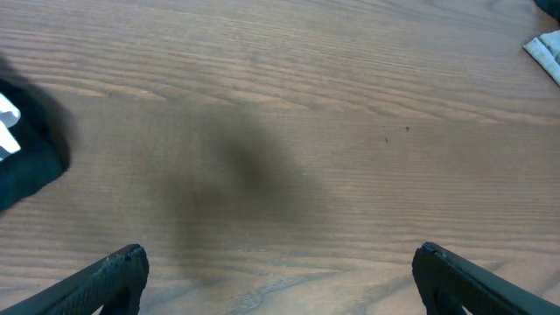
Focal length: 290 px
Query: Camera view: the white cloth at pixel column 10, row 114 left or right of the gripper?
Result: Left, as far as I can tell.
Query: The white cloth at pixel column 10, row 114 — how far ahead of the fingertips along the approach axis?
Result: Roughly 4.7 in ahead of the tips.
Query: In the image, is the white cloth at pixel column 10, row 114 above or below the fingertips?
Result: In the image, the white cloth at pixel column 10, row 114 is above the fingertips.
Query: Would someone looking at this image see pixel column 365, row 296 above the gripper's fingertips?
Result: No.
